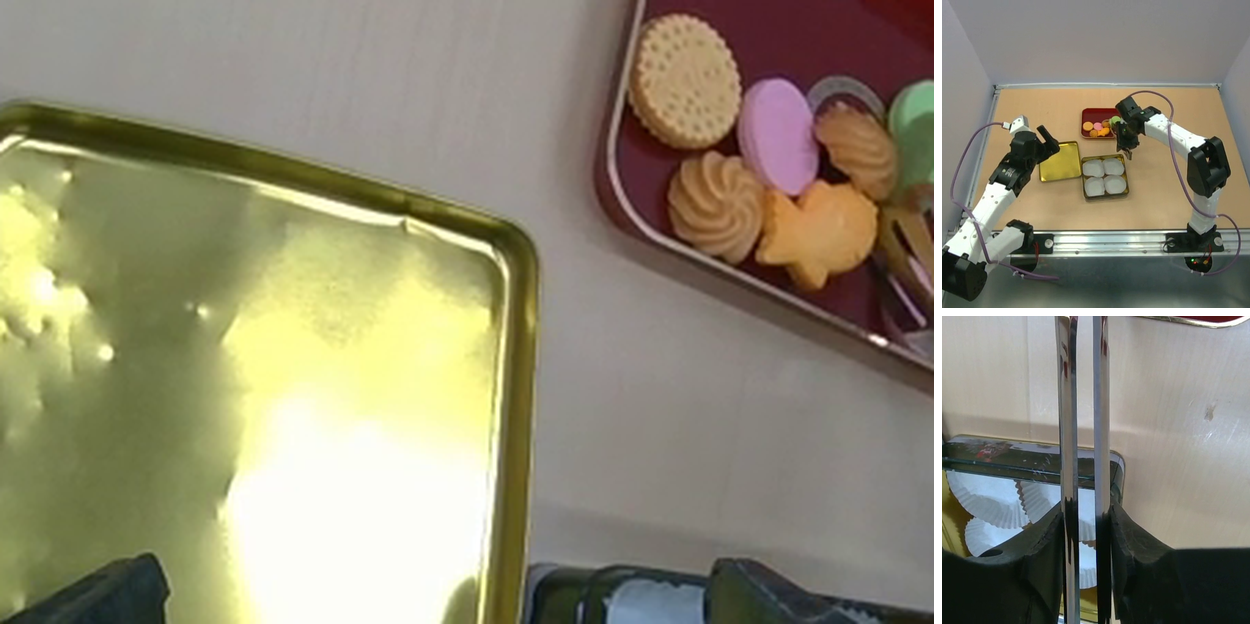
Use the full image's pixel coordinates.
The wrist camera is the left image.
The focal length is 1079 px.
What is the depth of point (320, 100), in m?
0.336
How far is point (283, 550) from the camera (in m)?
0.321
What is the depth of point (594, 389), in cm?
37.6
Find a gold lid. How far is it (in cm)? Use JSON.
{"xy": [223, 476], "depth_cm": 31.4}
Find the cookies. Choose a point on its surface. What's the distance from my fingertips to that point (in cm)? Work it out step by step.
Where the fingertips would meet: at (435, 580), depth ~ 14.9 cm
Cookies: at (778, 133), depth ~ 40.3 cm
Ahead = object depth - fingertip depth = 40.3 - 14.9 = 25.4 cm
Right of the fingertips ~ 11.9 cm
Down from the fingertips ~ -14.1 cm
Straight-line distance = sqrt(ahead**2 + right**2 + down**2) = sqrt(25.4**2 + 11.9**2 + (-14.1)**2) = 31.4 cm
